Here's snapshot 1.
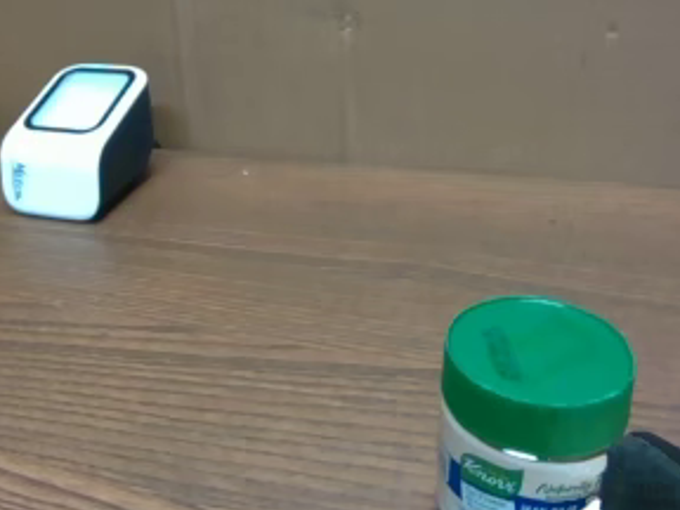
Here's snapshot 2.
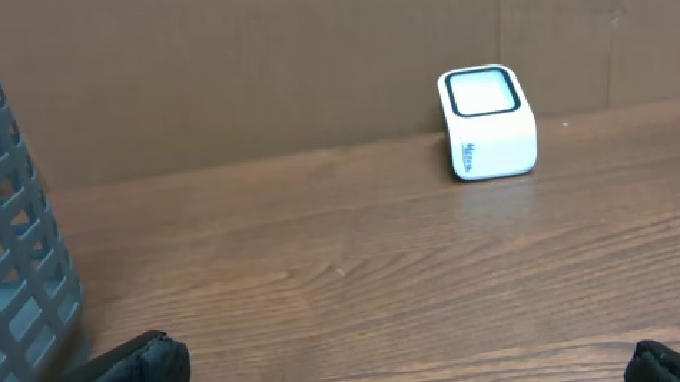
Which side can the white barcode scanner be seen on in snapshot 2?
Right.
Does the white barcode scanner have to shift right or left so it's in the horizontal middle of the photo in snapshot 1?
Right.
